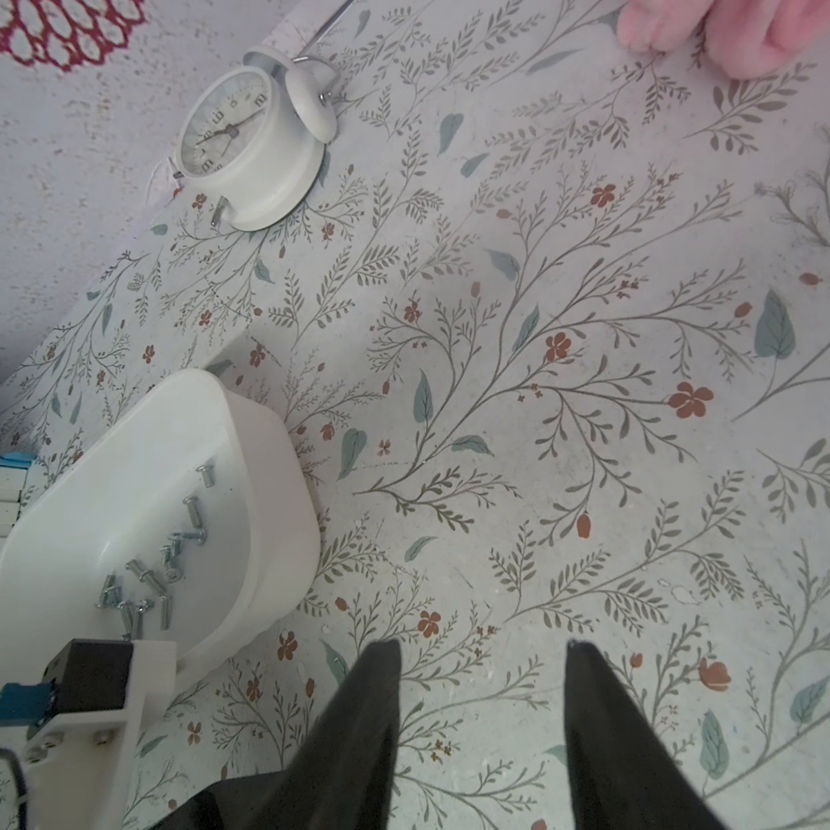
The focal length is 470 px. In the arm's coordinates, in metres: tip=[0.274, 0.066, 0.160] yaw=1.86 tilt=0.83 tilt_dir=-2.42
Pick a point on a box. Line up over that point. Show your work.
Box: pixel (251, 461)
Where the gripper would land: (610, 599)
Offset right in the image ≈ -0.182 m
Offset up in the image ≈ 0.065 m
Image right, in the arm's axes = (cos(yaw), sin(yaw)) = (cos(1.86), sin(1.86)) = (-0.285, 0.958)
Image up, in the arm's axes = (-sin(yaw), cos(yaw)) = (-0.958, -0.285)
Move = offset right × image right + offset up × image up = -0.182 × (-0.285, 0.958) + 0.065 × (-0.958, -0.285) = (-0.010, -0.193) m
Target = tip + move = (0.274, 0.066) + (-0.010, -0.193) = (0.264, -0.127) m
Length of the move = √((-0.010)² + (-0.193)²) = 0.193 m
Lined up before moving (within 0.02 m)? 0.193 ≥ 0.02, so no
